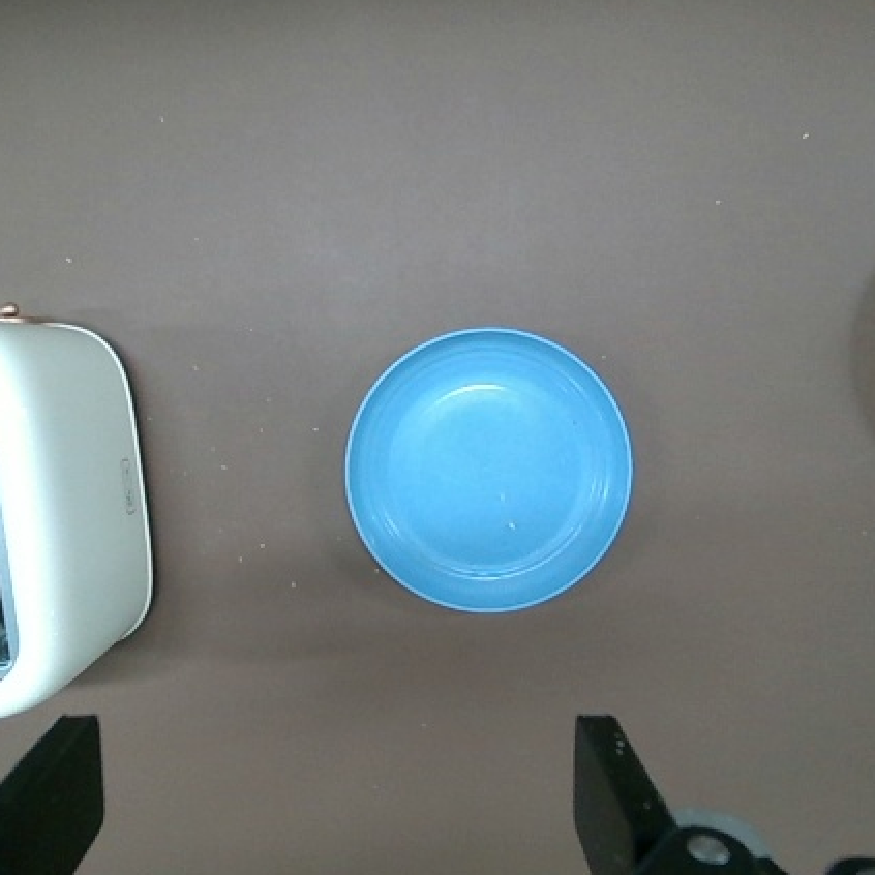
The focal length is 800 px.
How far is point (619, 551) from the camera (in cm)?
58.1
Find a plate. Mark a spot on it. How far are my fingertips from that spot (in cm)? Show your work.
Where the fingertips would meet: pixel (341, 731), depth ≈ 16.4 cm
Plate: pixel (489, 466), depth ≈ 57.0 cm
Ahead = object depth - fingertip depth = 57.0 - 16.4 = 40.6 cm
Right of the fingertips ≈ 8.0 cm
Down from the fingertips ≈ -3.5 cm
Distance = sqrt(ahead^2 + right^2 + down^2) = sqrt(40.6^2 + 8.0^2 + (-3.5)^2) = 41.5 cm
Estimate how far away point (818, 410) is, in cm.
57.1
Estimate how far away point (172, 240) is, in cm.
57.3
